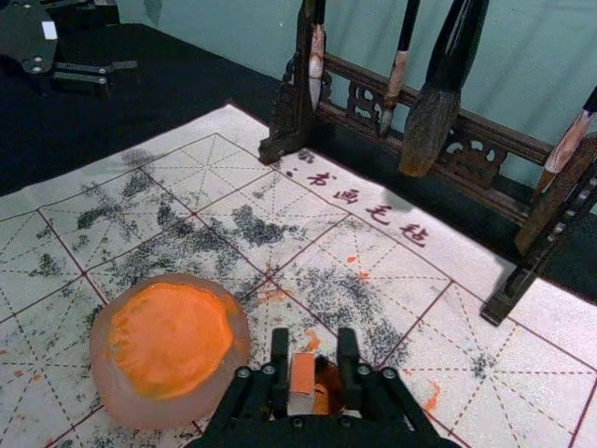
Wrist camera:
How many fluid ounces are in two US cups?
Two US cups contain 16 US fluid ounces.

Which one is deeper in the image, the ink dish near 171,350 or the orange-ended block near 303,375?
ink dish

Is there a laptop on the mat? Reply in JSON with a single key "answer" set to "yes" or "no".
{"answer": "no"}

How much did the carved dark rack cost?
The photo can't show what the rack cost, so I can't tell.

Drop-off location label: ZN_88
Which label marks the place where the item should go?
ZN_88

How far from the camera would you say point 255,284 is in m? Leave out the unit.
0.275

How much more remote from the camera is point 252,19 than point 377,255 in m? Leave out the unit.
0.221

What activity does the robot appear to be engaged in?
It seems to be doing calligraphy or painting, holding something orange-tipped near a dish of orange paint.

